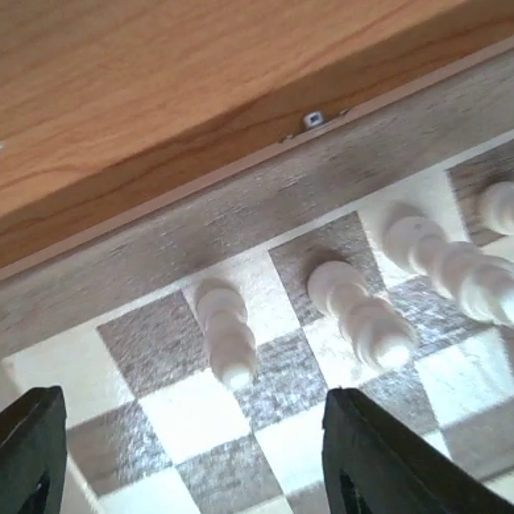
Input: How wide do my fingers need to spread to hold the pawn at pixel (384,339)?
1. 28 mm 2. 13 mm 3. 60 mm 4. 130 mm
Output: 2.
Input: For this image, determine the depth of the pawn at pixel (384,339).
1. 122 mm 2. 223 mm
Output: 1.
